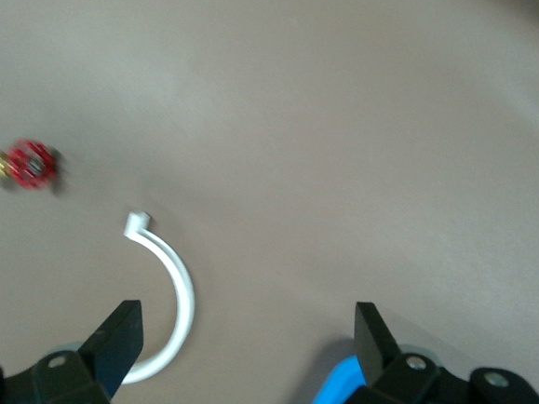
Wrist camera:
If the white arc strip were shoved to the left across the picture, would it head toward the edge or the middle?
the edge

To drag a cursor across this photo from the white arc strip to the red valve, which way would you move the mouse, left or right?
left

